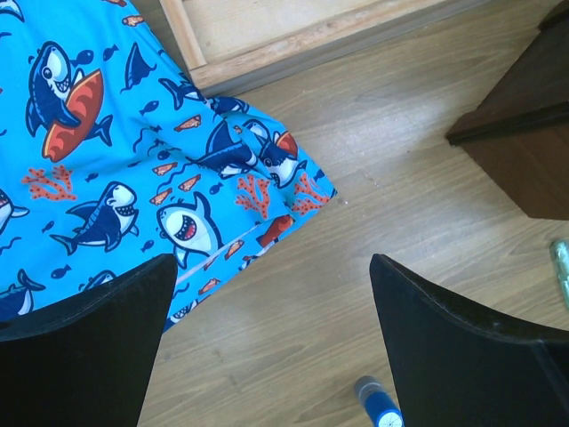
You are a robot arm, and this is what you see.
Say whether the bottle is less than 100 millimetres from the pincer tips. Answer yes or no.
=> no
